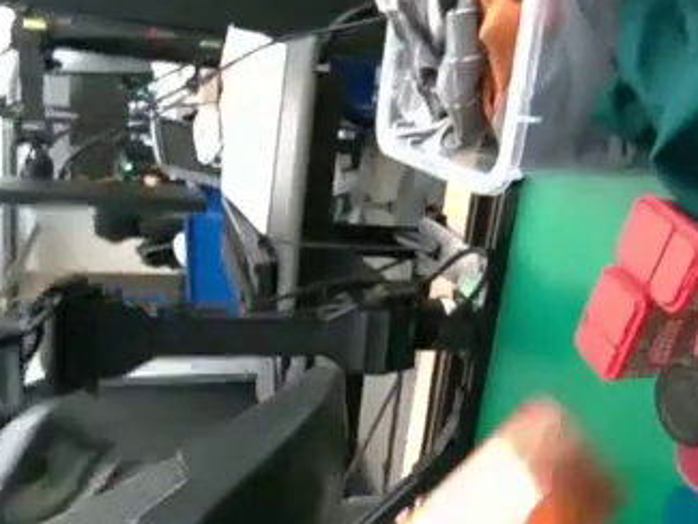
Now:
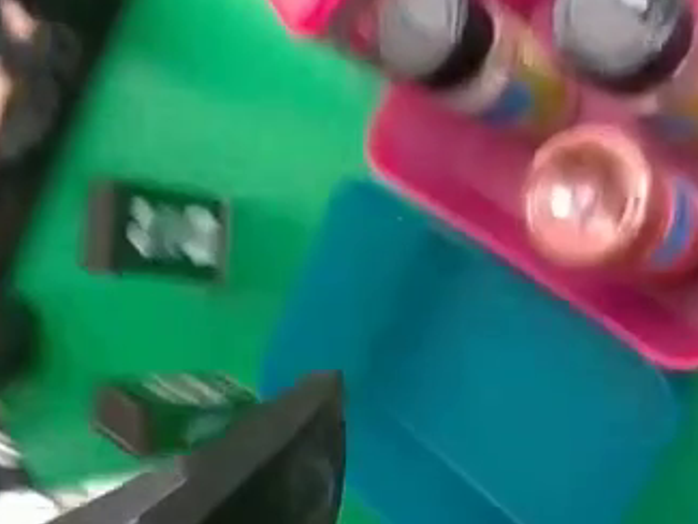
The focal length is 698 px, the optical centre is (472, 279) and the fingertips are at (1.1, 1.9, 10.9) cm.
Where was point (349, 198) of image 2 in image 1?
[680, 501]
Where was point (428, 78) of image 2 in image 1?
out of view
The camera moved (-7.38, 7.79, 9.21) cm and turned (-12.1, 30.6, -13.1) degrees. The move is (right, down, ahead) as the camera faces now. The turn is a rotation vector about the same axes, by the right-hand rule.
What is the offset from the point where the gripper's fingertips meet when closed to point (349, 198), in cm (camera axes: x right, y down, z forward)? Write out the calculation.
In image 1: (680, 501)
Lens distortion: small
With the camera's turn undone = (680, 501) rotated by (12.1, -30.6, 13.1) degrees = (262, 342)
Parallax in y = 342 - 198 = 144 px
Pixels from centre = 342 - 279 = 63 px
Depth = (focal length × move down - pixels from centre × move ahead) / parallax = (698 × 7.79 - 63 × 9.21) / 144 = (5437.42 - 580.23) / 144 = 4857.19 / 144 = 33.7 cm
Right of the camera = (x - centre x) × depth / focal length = (349 - 472) × 33.7 / 698 = -5.9 cm
Down from the camera = (y - centre y) × depth / focal length = (198 - 279) × 33.7 / 698 = -3.9 cm
Offset = (right, down, depth) - fingertips = (-5.9, -3.9, 33.7) - (1.1, 1.9, 10.9) = (-7.0, -5.8, 22.8) cm
Between the fingers? no
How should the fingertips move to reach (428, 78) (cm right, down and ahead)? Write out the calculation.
In image 1: out of view, so can't triangulate
Depth ≈ 25.9 cm
Right of the camera = (x - centre x) × depth / focal length = (428 - 472) × 25.9 / 698 = -1.6 cm
Down from the camera = (y - centre y) × depth / focal length = (78 - 279) × 25.9 / 698 = -7.5 cm
Offset = (right, down, depth) - fingertips = (-1.6, -7.5, 25.9) - (1.1, 1.9, 10.9) = (-2.7, -9.4, 15.0) cm
Between the fingers? no
